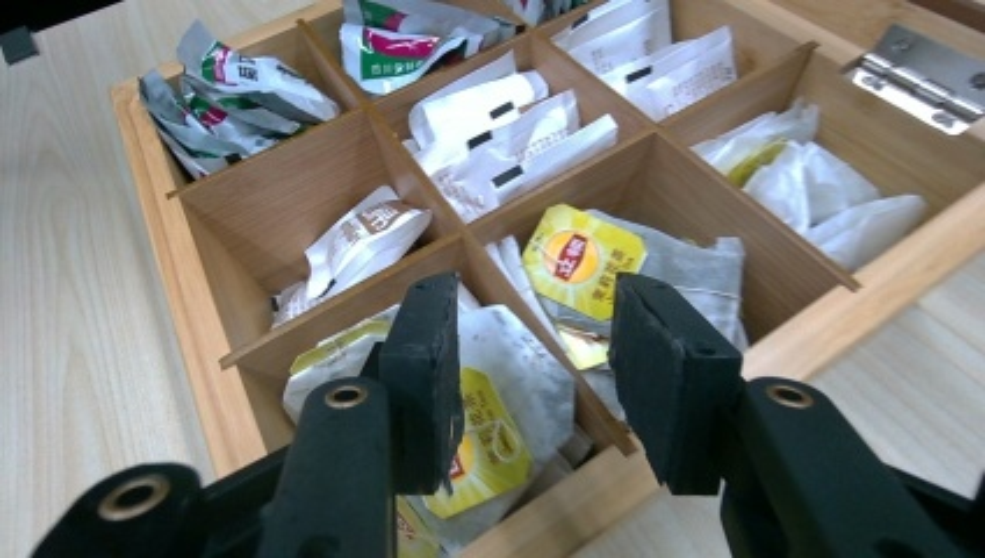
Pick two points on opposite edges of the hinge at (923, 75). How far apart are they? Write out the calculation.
Physical size ≈ 2.1 cm
Opposite edges: (908, 110), (937, 44)
Apparent size = sqrt((937 - 908)^2 + (110 - 44)^2) = 72 px
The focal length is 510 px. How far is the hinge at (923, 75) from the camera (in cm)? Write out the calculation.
Distance from the camera = focal length * physical size / apparent size = 510 * 2.1 / 72 = 14.9 cm
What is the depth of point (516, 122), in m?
0.173
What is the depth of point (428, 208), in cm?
16.0
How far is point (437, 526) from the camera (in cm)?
11.9
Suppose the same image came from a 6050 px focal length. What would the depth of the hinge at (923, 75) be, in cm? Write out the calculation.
Distance from the camera = focal length * physical size / apparent size = 6050 * 2.1 / 72 = 176.5 cm
